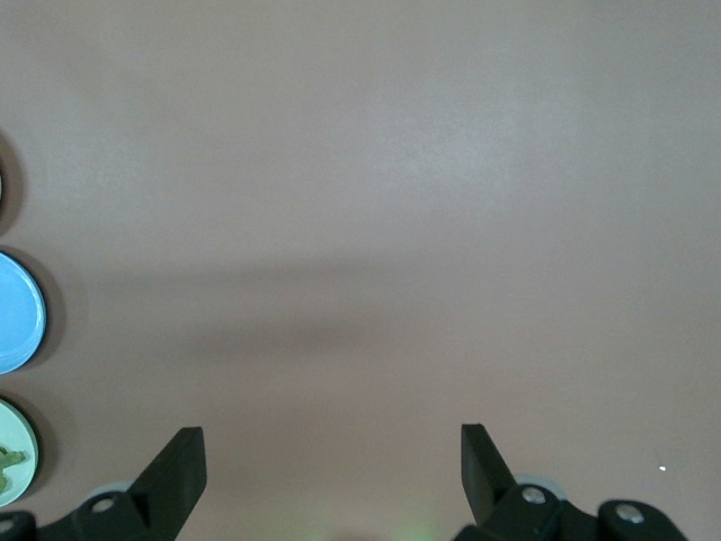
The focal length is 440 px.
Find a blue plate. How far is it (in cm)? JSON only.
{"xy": [20, 298], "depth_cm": 64.4}
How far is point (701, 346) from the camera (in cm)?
62.2
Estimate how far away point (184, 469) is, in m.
0.13
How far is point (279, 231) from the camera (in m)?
0.62
